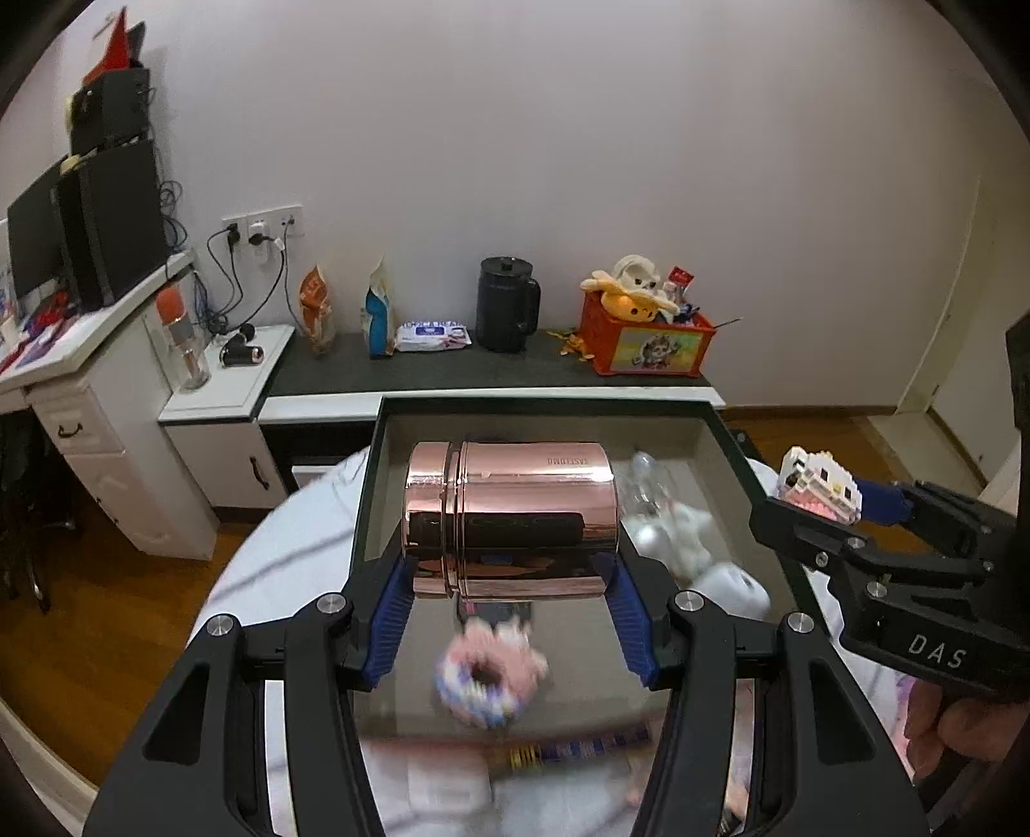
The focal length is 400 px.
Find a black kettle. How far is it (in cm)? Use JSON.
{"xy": [506, 313], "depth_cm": 95.2}
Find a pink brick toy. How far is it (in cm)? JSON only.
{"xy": [490, 670], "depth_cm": 17.9}
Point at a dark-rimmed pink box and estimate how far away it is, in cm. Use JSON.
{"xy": [374, 490], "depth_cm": 24.6}
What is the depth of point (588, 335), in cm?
106.3
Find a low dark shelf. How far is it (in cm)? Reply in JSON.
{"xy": [490, 374], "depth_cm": 95.7}
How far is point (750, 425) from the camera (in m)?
1.54
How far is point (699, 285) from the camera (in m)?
1.11
